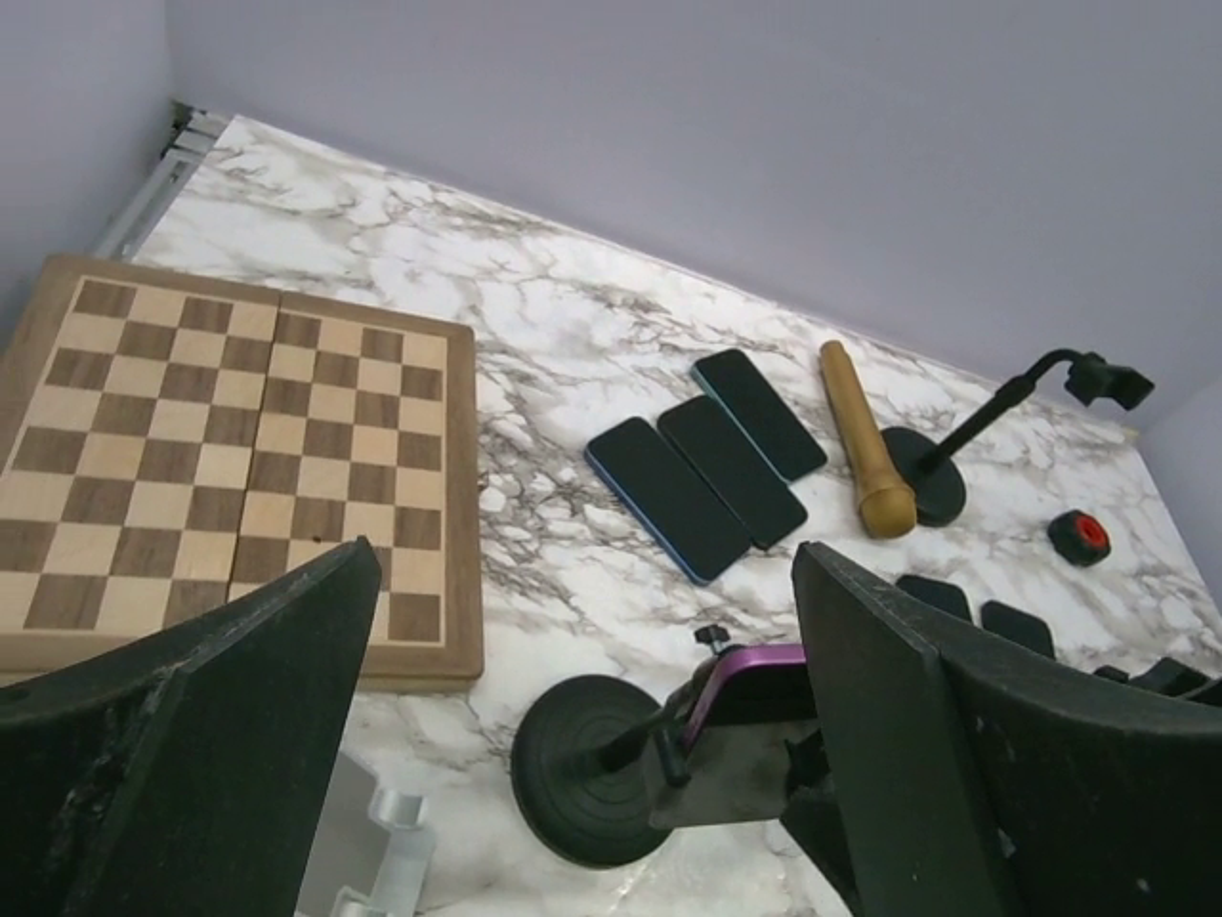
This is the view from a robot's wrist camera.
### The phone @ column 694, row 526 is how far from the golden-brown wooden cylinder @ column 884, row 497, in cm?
approx. 18.4 centimeters

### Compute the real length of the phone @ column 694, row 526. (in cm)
approx. 14.5 centimeters

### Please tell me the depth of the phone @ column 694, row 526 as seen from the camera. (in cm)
approx. 59.1 centimeters

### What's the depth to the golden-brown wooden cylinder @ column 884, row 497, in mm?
approx. 650 millimeters

